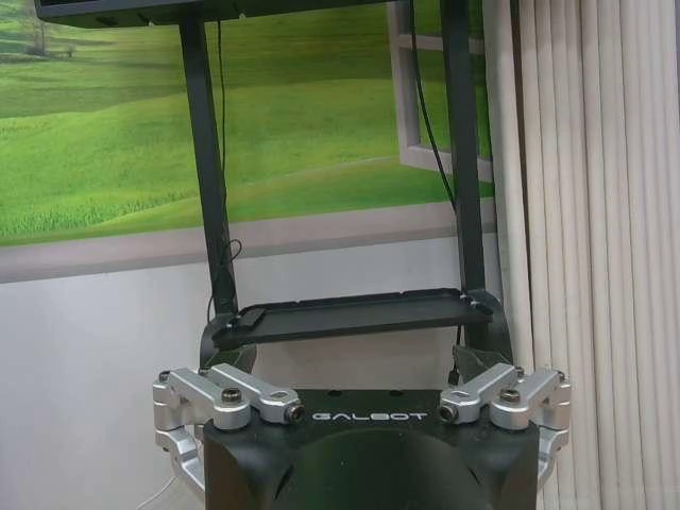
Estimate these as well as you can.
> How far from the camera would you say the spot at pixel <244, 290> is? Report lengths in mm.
985 millimeters
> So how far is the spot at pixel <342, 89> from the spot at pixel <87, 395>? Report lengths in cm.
94.7 centimeters
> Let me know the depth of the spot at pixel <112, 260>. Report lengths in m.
0.968 meters
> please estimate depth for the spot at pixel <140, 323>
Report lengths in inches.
38.8 inches
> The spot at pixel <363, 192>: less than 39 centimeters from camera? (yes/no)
no
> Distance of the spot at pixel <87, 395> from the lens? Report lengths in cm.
100.2 centimeters
